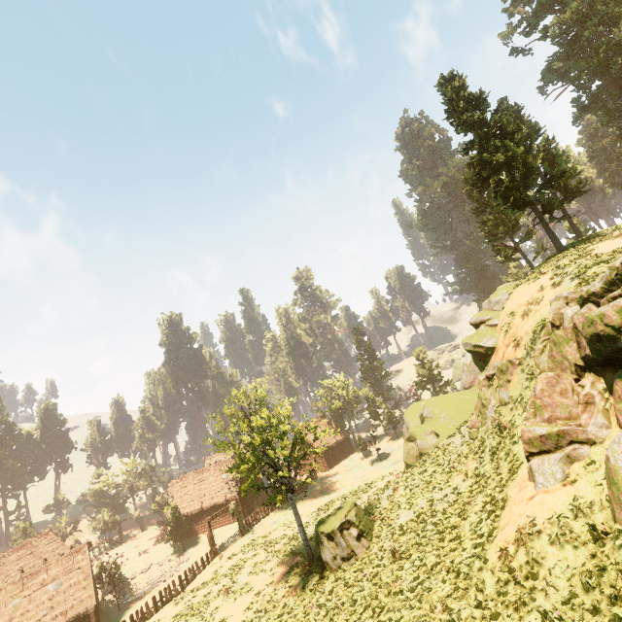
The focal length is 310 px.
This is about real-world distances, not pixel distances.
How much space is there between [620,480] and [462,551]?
24.2 ft

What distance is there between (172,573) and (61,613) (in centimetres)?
1185

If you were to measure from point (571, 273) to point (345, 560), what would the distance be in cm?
2000

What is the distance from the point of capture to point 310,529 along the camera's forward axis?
93.3 ft

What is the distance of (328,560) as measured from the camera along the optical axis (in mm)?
18016

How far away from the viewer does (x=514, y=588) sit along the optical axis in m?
9.47

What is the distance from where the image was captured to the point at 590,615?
7.46 meters

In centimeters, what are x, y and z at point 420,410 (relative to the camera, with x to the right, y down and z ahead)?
(1184, 1079, 3369)

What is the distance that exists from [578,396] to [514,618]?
7.88 meters

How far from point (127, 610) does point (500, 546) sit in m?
40.8

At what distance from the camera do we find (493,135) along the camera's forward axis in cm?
2209

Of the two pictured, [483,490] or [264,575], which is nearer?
[483,490]

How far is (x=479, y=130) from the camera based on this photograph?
22.1 m

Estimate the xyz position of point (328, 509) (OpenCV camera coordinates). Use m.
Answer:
(1.82, 20.10, 31.45)

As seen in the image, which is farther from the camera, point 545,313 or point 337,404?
point 337,404

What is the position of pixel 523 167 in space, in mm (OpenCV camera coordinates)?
(14222, -9600, 20828)

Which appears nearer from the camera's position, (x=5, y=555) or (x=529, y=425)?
(x=529, y=425)

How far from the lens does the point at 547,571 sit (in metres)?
9.04

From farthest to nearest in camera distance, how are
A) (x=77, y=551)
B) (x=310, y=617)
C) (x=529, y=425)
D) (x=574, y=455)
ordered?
(x=77, y=551), (x=310, y=617), (x=529, y=425), (x=574, y=455)

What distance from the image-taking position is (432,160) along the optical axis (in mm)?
75438

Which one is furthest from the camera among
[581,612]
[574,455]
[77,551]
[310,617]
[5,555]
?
[5,555]

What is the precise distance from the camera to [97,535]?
71.2 m

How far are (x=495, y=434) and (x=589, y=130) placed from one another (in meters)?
72.5
